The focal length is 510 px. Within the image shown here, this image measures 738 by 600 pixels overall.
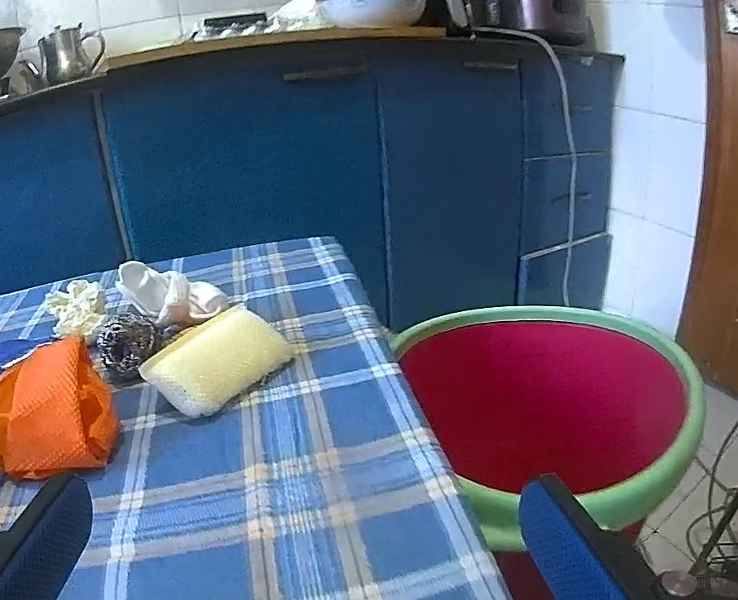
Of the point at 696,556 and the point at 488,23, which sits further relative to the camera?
the point at 488,23

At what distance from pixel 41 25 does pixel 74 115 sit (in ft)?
1.883

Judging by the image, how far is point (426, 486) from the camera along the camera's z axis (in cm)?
22.9

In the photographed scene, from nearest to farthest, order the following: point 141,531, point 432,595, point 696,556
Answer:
point 432,595, point 141,531, point 696,556

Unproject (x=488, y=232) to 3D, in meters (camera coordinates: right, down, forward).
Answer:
(0.270, -0.153, 1.115)

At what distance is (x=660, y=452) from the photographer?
0.329 m

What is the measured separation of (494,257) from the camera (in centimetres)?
115.7

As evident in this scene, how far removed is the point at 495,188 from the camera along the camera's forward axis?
1082 millimetres

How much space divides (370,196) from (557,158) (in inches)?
21.51

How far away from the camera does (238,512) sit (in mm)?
218

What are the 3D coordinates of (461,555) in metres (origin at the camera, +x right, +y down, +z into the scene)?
(0.041, 0.105, 0.190)

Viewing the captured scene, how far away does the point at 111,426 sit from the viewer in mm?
255

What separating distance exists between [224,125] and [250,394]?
560 millimetres

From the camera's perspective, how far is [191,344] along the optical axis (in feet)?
0.990

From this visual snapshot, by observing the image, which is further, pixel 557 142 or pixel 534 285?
pixel 534 285

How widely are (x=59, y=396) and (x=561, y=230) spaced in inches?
49.12

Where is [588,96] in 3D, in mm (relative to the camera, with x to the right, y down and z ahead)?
(579, -526, 1153)

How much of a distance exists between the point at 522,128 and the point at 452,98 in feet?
0.724

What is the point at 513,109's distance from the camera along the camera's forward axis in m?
1.029

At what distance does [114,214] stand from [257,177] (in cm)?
23.9

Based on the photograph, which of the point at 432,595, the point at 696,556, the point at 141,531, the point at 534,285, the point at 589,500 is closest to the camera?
the point at 432,595

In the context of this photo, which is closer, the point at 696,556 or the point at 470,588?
the point at 470,588

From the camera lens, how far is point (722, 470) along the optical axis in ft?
2.824
